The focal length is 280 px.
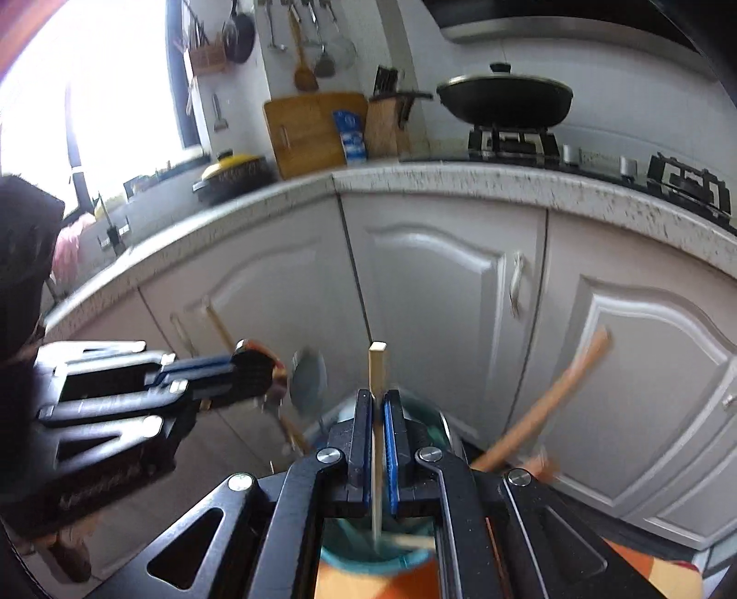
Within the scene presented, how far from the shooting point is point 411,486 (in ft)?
0.231

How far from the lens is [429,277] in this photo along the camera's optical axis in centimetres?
54.3

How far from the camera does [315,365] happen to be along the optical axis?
184mm

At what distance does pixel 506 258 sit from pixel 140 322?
63.5cm

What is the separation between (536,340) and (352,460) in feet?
1.478

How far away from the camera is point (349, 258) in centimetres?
69.2

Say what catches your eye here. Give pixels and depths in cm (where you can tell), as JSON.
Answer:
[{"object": "teal holder", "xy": [369, 560]}, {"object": "single pale chopstick", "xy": [377, 369], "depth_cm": 11.2}]

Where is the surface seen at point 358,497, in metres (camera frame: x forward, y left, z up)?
(0.067, 0.003, -0.046)

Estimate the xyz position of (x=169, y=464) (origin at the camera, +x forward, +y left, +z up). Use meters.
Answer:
(0.070, 0.068, -0.046)

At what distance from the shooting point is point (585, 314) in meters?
0.332

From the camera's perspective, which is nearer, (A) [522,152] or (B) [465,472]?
(B) [465,472]

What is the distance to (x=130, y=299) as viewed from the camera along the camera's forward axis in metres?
0.363

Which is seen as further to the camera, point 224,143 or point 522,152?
point 224,143

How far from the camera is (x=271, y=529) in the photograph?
0.049 m

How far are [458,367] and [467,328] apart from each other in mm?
124

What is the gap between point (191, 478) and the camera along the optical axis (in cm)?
54.9

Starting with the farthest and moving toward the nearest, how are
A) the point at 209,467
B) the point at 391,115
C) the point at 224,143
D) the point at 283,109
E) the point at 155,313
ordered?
the point at 224,143, the point at 391,115, the point at 283,109, the point at 209,467, the point at 155,313

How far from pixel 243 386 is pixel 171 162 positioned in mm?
1085
